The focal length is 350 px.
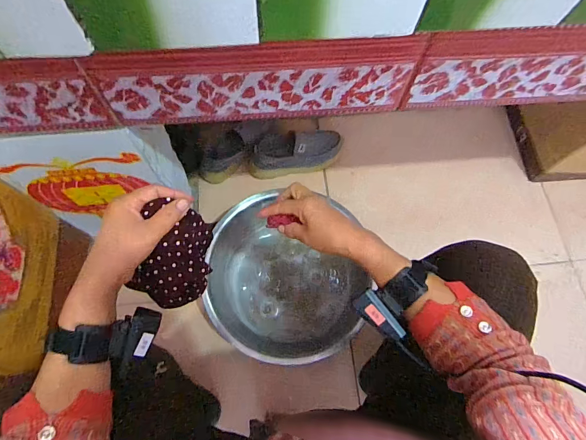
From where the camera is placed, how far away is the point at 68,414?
31.3 centimetres

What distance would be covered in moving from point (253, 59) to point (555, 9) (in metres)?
0.303

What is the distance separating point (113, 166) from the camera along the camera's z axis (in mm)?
576

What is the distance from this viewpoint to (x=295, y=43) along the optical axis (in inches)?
15.28

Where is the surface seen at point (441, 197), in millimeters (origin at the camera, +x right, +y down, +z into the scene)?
(393, -59, 924)

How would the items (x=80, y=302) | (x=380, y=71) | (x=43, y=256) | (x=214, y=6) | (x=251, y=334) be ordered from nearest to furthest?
1. (x=214, y=6)
2. (x=80, y=302)
3. (x=380, y=71)
4. (x=43, y=256)
5. (x=251, y=334)

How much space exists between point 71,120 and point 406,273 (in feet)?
1.532

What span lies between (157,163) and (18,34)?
33.3 centimetres

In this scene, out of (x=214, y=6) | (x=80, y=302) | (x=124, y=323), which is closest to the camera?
(x=214, y=6)

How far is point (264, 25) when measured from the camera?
0.316 m

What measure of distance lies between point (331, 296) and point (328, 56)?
1.834 ft

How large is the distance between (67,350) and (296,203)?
0.288 meters

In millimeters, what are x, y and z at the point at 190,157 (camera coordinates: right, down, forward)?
(-265, -161, 897)

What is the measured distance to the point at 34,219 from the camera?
0.637 m

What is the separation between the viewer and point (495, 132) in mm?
974

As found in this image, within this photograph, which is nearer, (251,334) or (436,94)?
(436,94)

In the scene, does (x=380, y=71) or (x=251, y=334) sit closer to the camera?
(x=380, y=71)

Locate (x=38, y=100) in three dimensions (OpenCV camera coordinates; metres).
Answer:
(-0.311, -0.146, 0.425)

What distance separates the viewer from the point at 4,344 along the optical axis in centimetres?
56.9

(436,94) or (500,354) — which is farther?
(436,94)

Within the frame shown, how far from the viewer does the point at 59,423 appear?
30.7 cm

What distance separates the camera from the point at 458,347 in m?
0.373

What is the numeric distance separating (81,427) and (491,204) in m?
0.975
